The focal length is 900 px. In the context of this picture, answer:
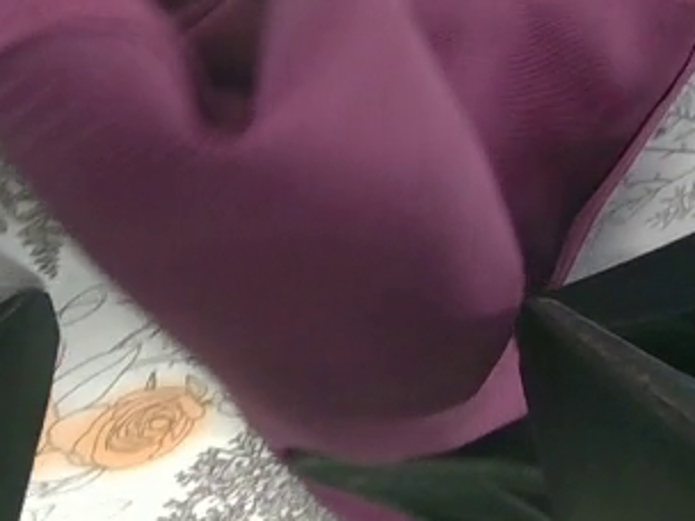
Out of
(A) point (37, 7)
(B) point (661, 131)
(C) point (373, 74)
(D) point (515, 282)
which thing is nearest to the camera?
(A) point (37, 7)

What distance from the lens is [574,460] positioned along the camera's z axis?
0.413 feet

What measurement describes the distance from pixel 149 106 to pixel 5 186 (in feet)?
0.12

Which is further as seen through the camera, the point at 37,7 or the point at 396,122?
the point at 396,122

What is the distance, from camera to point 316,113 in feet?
0.37

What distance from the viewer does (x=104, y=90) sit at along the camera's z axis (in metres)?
0.10

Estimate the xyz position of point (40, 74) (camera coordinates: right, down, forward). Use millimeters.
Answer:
(-34, -21, 97)

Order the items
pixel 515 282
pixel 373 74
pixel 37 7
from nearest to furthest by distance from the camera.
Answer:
pixel 37 7, pixel 373 74, pixel 515 282

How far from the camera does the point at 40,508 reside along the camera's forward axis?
7.46 inches

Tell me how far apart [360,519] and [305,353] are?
96 millimetres

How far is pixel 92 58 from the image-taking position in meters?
0.10

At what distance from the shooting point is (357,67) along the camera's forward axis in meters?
0.11

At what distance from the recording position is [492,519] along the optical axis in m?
0.20

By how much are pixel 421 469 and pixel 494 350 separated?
38 millimetres

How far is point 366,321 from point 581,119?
7.6 centimetres

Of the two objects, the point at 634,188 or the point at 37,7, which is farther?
the point at 634,188

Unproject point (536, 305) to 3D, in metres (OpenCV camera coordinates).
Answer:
(0.030, 0.007, 0.146)

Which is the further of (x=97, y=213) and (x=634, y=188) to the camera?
(x=634, y=188)

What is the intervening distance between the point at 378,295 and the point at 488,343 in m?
0.03

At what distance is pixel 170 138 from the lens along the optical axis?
0.344 feet

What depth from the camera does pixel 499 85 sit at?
0.544 feet

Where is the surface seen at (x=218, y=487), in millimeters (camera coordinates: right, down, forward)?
(-32, 56, 222)
